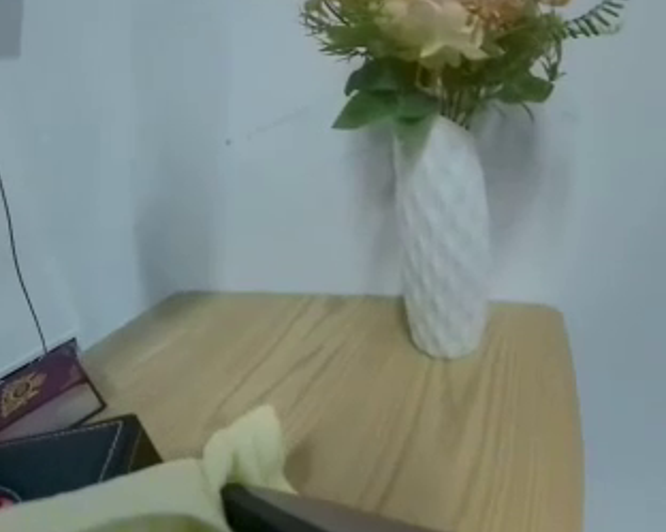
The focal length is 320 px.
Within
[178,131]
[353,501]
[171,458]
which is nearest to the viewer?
[353,501]

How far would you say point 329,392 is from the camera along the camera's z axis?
268 millimetres

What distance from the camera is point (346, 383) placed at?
0.904ft

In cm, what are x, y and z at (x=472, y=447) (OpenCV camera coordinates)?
(9.9, 11.2, 19.8)

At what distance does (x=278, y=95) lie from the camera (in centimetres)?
38.7

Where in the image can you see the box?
(18, 464)

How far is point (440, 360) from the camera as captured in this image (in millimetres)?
288

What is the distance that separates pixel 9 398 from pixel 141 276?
431 millimetres

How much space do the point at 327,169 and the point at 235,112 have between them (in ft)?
0.499

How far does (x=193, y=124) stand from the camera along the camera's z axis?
0.449 metres

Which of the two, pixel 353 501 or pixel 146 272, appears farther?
pixel 146 272

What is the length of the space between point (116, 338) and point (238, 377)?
0.294 m

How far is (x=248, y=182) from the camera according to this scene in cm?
44.7

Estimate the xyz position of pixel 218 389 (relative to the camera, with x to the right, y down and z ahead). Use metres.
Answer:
(-0.107, 0.121, 0.284)

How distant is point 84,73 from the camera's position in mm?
489

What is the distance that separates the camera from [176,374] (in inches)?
12.46

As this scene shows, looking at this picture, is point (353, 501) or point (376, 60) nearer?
point (353, 501)

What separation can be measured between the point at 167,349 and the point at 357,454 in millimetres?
293
